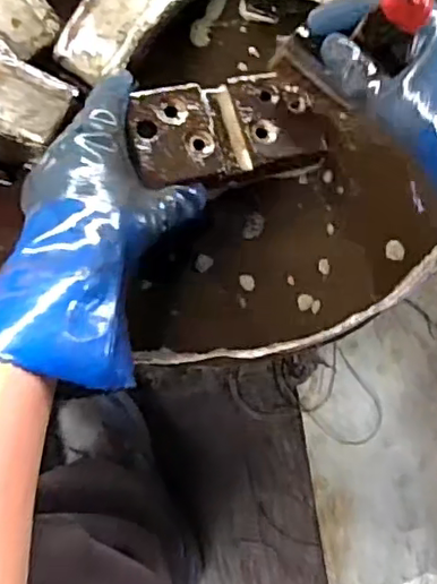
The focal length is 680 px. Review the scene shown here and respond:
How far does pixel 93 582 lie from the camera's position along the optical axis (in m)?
0.431

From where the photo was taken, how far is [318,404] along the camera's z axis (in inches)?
32.66

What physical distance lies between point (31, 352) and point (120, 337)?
5.5 centimetres

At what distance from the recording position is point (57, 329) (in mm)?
399

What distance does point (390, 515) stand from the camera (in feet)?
2.694

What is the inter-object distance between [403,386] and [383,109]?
0.519 meters

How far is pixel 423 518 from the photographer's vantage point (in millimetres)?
815

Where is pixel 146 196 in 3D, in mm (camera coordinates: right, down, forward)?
(-48, -67, 471)

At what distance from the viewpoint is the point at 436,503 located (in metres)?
0.813

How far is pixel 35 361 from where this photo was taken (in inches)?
15.48

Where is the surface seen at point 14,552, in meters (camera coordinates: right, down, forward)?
(-0.098, 0.126, 0.367)

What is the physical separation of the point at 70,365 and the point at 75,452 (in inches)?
17.89

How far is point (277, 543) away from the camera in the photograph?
834 millimetres

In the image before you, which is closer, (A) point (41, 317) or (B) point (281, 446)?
(A) point (41, 317)

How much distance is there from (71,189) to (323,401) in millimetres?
479

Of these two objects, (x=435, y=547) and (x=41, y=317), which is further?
(x=435, y=547)

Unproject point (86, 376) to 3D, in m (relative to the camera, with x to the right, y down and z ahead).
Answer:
(-0.073, 0.046, 0.406)

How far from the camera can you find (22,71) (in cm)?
53.2

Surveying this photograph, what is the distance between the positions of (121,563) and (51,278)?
0.185m

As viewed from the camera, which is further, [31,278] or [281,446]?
[281,446]

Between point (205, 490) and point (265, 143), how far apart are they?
1.590 feet
